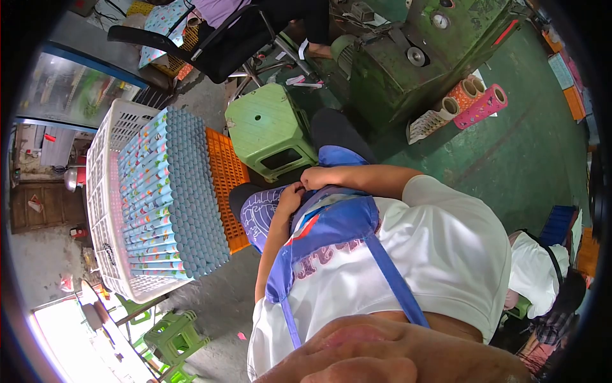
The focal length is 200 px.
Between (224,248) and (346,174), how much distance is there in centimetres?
54.8

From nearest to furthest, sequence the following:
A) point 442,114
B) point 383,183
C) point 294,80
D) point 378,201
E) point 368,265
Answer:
point 368,265
point 378,201
point 383,183
point 442,114
point 294,80

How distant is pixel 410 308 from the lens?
141mm

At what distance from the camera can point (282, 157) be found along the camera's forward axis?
4.057 feet

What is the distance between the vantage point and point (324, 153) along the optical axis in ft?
2.035

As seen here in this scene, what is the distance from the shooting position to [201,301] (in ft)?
4.477

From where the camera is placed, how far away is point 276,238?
0.525 metres

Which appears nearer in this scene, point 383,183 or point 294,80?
point 383,183

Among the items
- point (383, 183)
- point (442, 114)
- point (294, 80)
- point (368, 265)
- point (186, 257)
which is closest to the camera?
point (368, 265)

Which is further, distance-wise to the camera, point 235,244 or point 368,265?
point 235,244

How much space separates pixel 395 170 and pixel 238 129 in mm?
622

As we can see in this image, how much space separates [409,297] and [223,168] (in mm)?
992

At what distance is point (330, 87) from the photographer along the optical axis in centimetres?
113.1

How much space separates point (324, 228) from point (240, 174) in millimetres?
984

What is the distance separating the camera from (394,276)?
17.6cm

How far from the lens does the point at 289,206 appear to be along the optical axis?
1.902 ft

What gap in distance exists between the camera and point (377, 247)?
0.702ft

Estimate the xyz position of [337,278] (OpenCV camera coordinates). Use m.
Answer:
(0.040, 0.109, 0.236)

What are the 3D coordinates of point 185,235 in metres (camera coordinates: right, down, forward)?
(-0.392, 0.132, 0.538)

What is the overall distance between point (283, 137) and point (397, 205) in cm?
56.0

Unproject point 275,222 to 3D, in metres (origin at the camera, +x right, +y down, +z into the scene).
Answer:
(-0.088, 0.082, 0.554)

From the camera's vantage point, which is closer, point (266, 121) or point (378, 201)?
point (378, 201)

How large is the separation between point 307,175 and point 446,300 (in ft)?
1.728
